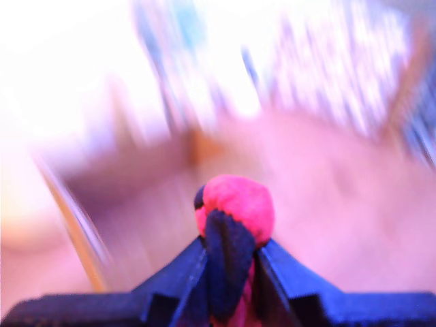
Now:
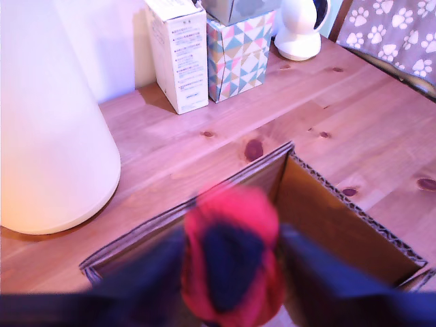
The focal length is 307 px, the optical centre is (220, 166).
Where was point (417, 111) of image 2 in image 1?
[338, 139]
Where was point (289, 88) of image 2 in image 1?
[238, 133]
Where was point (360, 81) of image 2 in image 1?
[293, 124]
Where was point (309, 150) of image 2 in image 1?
[251, 169]
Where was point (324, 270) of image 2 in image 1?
on the gripper
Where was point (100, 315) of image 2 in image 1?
on the gripper
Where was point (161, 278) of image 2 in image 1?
on the gripper
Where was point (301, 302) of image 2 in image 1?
on the gripper
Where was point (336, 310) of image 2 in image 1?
on the gripper
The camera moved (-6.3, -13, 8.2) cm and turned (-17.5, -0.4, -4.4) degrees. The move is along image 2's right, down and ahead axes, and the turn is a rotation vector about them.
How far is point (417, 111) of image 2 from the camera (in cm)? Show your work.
Match in image 1: (338, 139)
Lens distortion: small
Without the rotation = (338, 139) rotated by (17.5, 0.4, 4.4) degrees = (355, 49)
Parallax in x = 355 - 417 = -62 px
Pixels from centre = 355 - 220 = 135 px
Depth = (focal length · move right - pixels from centre · move ahead) / parallax = (307 · (-6.3) - 135 · 8.2) / (-62) = (-1934.1 - 1107) / (-62) = -3041.1 / (-62) = 49.0 cm
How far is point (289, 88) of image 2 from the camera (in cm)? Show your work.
Match in image 1: (238, 133)
Lens distortion: small
Without the rotation = (238, 133) rotated by (17.5, 0.4, 4.4) degrees = (248, 33)
Parallax in y = 33 - 88 = -55 px
Pixels from centre = 33 - 166 = -133 px
Depth = (focal length · move down - pixels from centre · move ahead) / parallax = (307 · (-13) - (-133) · 8.2) / (-55) = (-3991 - (-1090.6)) / (-55) = -2900.4 / (-55) = 52.7 cm
